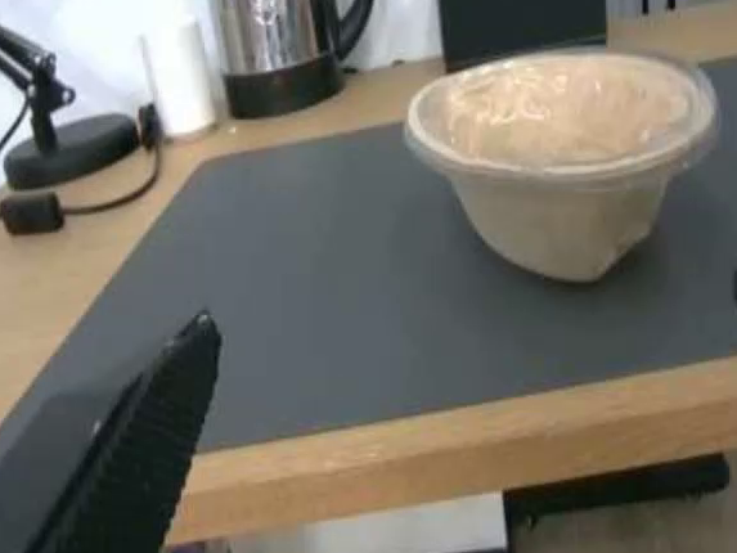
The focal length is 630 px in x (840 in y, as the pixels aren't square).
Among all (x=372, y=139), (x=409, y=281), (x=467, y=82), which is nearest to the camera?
(x=409, y=281)

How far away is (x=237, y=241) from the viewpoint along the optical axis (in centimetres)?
48.2

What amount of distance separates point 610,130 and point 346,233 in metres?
0.188

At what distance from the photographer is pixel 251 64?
75.8 centimetres

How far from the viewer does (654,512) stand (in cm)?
126.2

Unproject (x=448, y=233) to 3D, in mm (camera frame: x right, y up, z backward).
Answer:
(55, 21, -423)

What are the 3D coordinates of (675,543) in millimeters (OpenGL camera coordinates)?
(606, -394, -1199)

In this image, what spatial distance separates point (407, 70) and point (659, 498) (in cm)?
90.1

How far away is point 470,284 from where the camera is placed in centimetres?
36.4

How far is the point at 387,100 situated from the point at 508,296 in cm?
42.1

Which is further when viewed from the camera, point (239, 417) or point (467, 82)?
point (467, 82)

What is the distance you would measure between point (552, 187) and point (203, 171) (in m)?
0.446

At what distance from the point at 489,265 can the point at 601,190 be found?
114mm

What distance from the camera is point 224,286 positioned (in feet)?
1.398

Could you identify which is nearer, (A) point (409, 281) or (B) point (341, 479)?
(B) point (341, 479)

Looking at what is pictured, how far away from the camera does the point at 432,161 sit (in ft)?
1.098

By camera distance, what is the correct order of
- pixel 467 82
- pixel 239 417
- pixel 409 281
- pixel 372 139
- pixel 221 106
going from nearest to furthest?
pixel 239 417 < pixel 409 281 < pixel 467 82 < pixel 372 139 < pixel 221 106

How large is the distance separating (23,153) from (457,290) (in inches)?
23.22

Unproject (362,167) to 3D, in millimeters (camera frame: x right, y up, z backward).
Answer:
(-4, 72, -562)

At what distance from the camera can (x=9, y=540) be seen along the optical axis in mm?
71

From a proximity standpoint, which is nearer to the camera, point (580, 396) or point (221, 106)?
point (580, 396)

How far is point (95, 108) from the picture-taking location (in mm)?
960

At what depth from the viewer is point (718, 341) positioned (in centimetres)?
27.7
